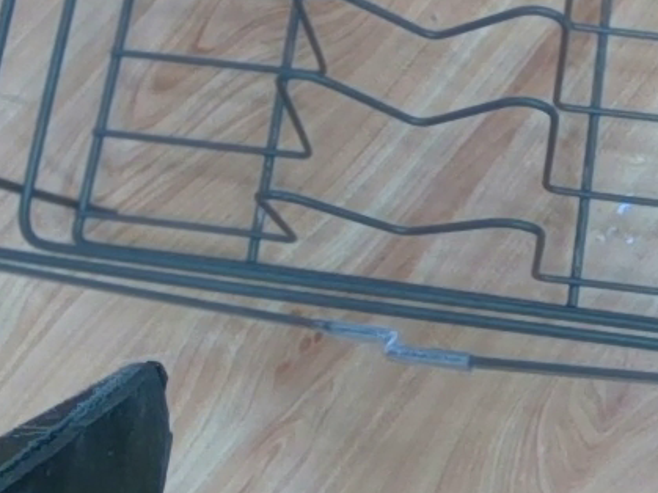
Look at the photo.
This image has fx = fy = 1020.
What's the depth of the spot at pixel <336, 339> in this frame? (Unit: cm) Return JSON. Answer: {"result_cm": 36.7}
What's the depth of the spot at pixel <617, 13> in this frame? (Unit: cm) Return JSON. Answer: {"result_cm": 37.5}
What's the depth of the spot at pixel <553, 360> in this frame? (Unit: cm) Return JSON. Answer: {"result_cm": 35.2}
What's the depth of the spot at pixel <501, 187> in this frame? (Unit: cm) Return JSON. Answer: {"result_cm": 36.8}
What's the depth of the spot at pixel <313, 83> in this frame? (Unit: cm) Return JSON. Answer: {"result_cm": 38.8}
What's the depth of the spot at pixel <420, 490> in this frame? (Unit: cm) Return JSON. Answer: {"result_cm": 35.1}
